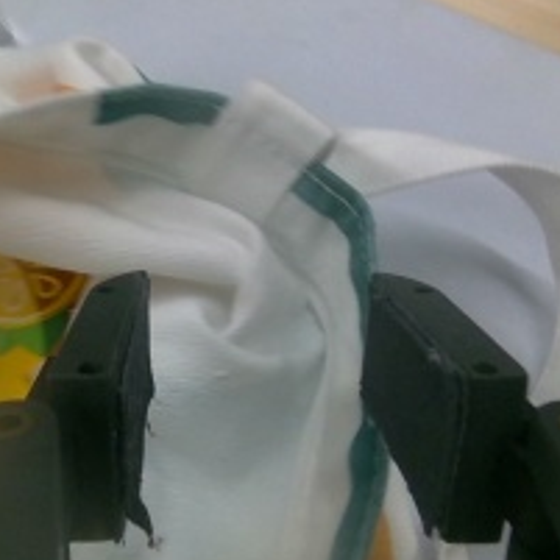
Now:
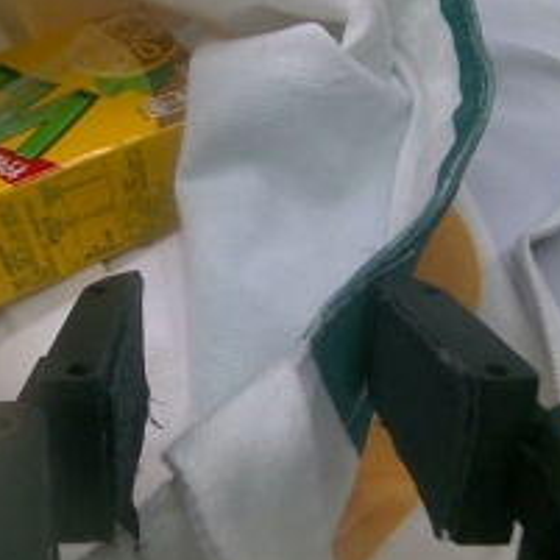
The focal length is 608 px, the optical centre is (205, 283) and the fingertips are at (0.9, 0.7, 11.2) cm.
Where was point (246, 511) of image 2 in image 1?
out of view
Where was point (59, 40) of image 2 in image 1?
out of view
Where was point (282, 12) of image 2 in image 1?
[171, 278]
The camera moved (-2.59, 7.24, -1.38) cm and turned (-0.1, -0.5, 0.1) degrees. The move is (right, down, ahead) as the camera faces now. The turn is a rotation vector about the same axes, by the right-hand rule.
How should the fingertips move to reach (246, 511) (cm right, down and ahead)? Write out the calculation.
In image 1: out of view, so can't triangulate
Estimated depth: about 8.7 cm
Right of the camera = (x - centre x) * depth / focal length = (246 - 205) * 8.7 / 608 = 0.6 cm
Down from the camera = (y - centre y) * depth / focal length = (511 - 283) * 8.7 / 608 = 3.3 cm
From the fingertips = (right, down, depth) - fingertips = (0.6, 3.3, 8.7) - (0.9, 0.7, 11.2) = (-0.3, 2.6, -2.5) cm
Is that point where the fingertips would close? maybe
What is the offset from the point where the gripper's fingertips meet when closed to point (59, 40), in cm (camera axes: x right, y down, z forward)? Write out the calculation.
In image 1: out of view, so can't triangulate
Estimated depth: about 19.4 cm
Right of the camera = (x - centre x) * depth / focal length = (59 - 205) * 19.4 / 608 = -4.7 cm
Down from the camera = (y - centre y) * depth / focal length = (40 - 283) * 19.4 / 608 = -7.8 cm
From the fingertips = (right, down, depth) - fingertips = (-4.7, -7.8, 19.4) - (0.9, 0.7, 11.2) = (-5.6, -8.5, 8.2) cm
Is that point where the fingertips would close? no
